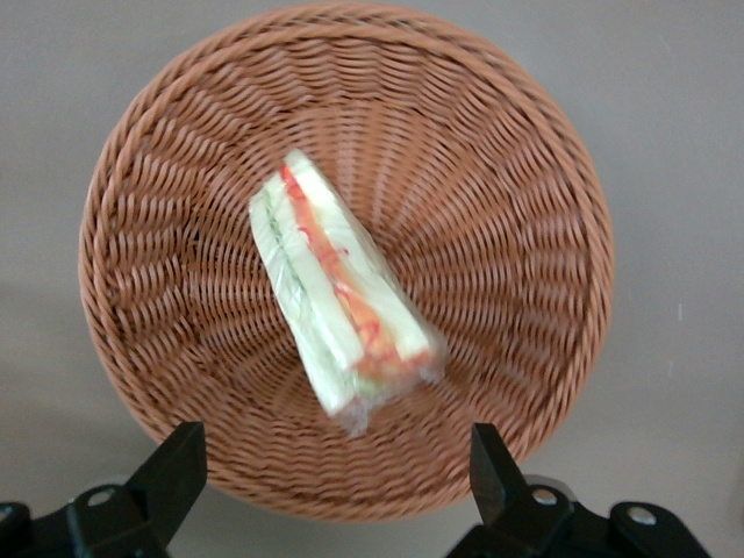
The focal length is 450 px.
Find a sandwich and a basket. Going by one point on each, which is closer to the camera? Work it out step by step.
Sandwich: at (343, 307), depth: about 18.7 cm
Basket: at (523, 233), depth: about 27.9 cm
Compare the depths: 18.7 < 27.9
Answer: sandwich
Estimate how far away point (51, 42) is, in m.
0.264
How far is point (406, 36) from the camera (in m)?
0.216
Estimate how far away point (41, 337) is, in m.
0.311
